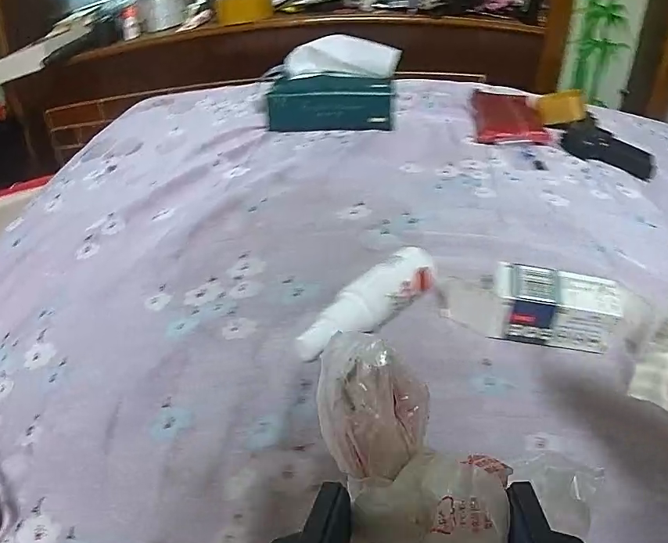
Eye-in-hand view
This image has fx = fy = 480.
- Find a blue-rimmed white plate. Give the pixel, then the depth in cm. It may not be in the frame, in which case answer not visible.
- not visible
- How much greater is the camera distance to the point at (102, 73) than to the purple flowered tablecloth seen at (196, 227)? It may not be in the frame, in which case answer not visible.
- 48.7cm.
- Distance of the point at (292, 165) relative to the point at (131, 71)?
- 63.5cm.
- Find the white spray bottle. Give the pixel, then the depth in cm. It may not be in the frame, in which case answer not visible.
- (364, 309), 27.4cm
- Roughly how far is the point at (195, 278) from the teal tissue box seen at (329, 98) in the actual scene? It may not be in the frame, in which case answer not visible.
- 27.8cm.
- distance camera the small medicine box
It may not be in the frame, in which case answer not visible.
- 25.3cm.
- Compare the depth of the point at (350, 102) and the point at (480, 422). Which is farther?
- The point at (350, 102).
